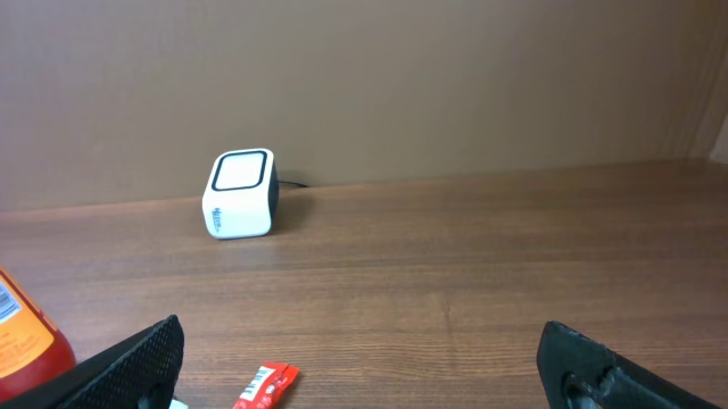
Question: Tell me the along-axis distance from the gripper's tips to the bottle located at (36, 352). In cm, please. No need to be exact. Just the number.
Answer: 13

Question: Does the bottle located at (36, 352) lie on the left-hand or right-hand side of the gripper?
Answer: left

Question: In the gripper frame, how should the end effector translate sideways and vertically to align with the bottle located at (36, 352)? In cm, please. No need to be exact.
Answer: left: 24, down: 14

